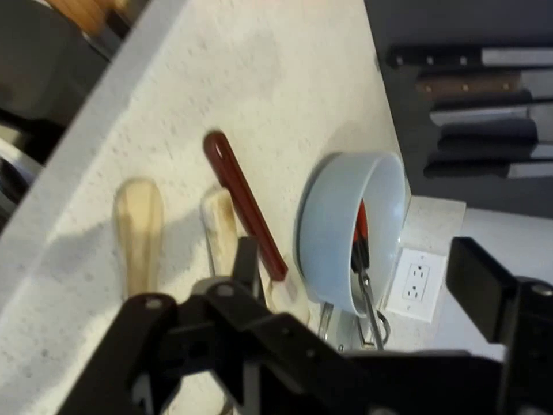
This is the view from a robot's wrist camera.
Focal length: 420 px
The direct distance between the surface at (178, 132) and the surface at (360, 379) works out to 0.22 meters.
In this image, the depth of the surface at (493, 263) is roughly 0.14 meters.
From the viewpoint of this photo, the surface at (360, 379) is 0.08 meters away.
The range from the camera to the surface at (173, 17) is 0.25 meters.
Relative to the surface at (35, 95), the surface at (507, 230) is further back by 0.65 meters.
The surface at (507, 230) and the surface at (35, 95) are 0.96 meters apart.
